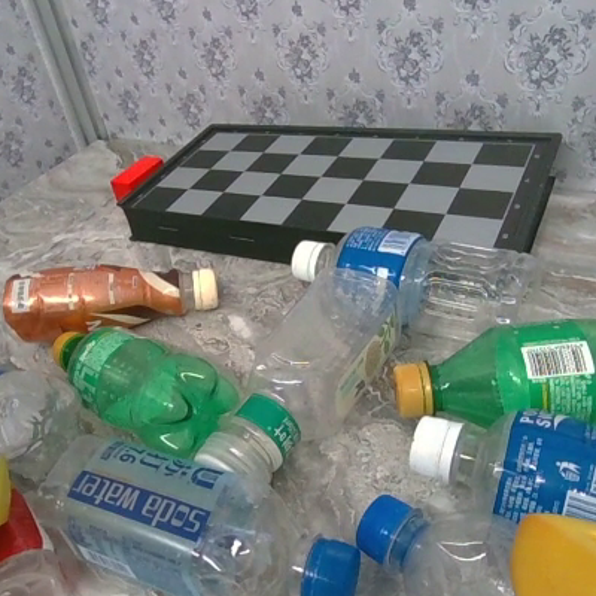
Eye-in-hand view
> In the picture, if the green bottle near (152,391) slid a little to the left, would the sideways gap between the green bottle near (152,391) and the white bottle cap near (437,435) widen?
yes
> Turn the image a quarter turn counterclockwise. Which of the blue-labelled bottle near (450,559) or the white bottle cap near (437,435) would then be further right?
the blue-labelled bottle
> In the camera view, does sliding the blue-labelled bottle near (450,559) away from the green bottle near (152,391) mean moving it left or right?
right
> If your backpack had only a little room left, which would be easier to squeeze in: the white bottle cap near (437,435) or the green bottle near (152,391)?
the white bottle cap
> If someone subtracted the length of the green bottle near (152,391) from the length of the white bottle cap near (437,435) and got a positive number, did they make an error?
yes
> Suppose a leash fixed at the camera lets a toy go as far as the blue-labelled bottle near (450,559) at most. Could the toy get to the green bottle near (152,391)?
no
